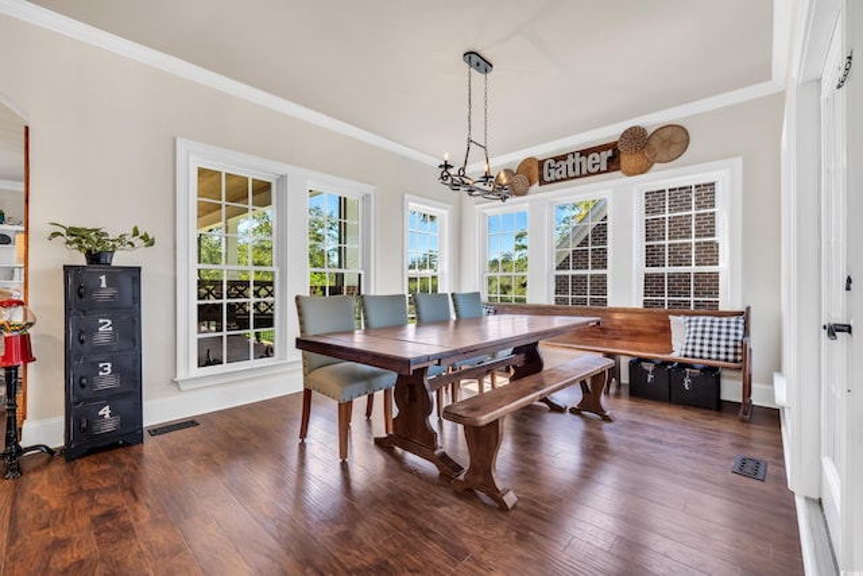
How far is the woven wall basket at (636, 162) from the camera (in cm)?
421.9
